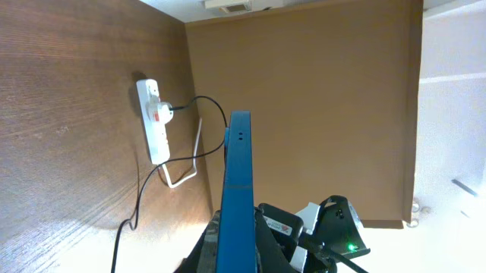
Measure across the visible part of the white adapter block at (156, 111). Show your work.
Physical size ≈ 20.4 cm
Edges: (150, 79), (166, 160)
Size in the image = √((166 − 150)² + (160 − 79)²) = 83 px
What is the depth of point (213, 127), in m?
0.989
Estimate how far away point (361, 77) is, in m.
0.843
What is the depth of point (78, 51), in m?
0.403
